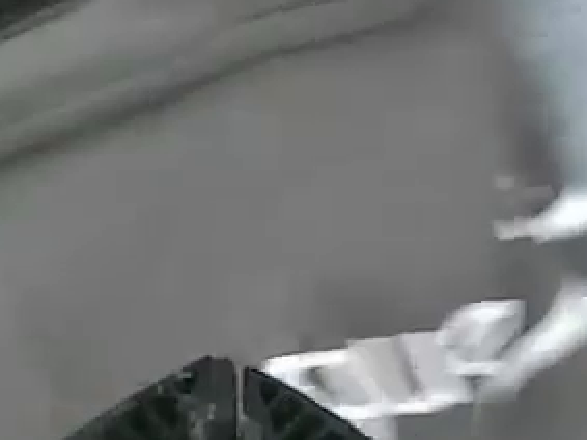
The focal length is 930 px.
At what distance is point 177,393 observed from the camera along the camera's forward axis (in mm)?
125

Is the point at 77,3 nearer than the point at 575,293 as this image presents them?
Yes

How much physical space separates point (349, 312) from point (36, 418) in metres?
0.06

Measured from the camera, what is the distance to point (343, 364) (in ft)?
0.56

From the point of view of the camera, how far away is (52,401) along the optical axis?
175 mm

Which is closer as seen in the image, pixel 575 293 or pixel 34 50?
pixel 34 50

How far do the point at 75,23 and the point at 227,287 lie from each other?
52 millimetres

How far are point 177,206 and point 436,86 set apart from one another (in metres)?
0.05

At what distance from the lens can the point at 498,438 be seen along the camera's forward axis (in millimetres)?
185

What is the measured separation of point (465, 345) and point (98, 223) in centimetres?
6.9

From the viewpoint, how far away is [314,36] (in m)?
0.15

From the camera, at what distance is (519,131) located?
6.27 inches

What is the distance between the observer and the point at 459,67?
0.504ft

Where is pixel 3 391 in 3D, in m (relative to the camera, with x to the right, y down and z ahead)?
(-0.054, 0.032, 0.173)

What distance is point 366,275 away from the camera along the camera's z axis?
0.17m

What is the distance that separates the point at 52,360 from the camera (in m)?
0.17

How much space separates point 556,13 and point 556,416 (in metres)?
0.08

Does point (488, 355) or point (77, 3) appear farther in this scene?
point (488, 355)

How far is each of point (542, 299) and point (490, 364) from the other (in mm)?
15

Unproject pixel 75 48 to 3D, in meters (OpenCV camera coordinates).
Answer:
(-0.034, -0.027, 0.147)

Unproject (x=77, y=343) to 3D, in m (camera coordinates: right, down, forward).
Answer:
(-0.039, 0.023, 0.171)
